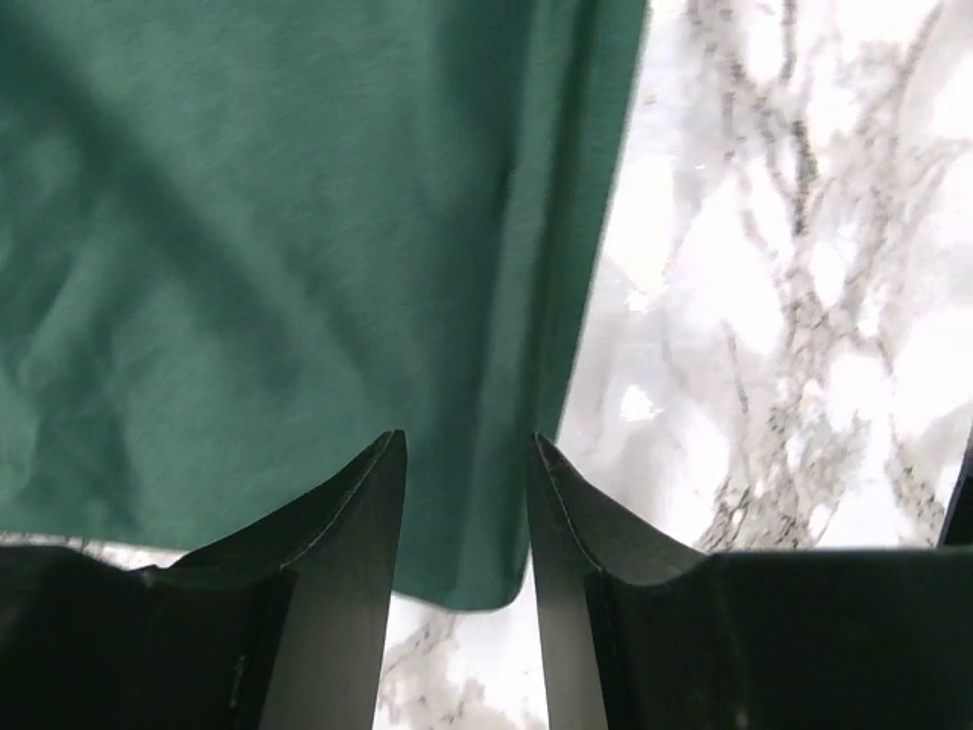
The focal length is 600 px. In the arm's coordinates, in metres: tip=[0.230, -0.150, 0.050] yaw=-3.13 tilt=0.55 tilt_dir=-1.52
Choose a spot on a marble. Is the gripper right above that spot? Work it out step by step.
Marble: pixel (771, 396)
Going straight down, the gripper lands at: (471, 405)
Error right in the image ≈ 0.094 m
Error up in the image ≈ -0.001 m
Image right, in the arm's axes = (cos(yaw), sin(yaw)) = (cos(-3.13), sin(-3.13)) = (-1.000, -0.012)
Image up, in the arm's axes = (-sin(yaw), cos(yaw)) = (0.012, -1.000)
Move = error right × image right + error up × image up = 0.094 × (-1.000, -0.012) + (-0.001) × (0.012, -1.000) = (-0.094, 0.000) m
Goal = tip + move = (0.230, -0.150) + (-0.094, 0.000) = (0.136, -0.150) m
Distance to move = √((-0.094)² + 0.000²) = 0.094 m
Lined up (within 0.02 m)? 0.094 ≥ 0.02, so no
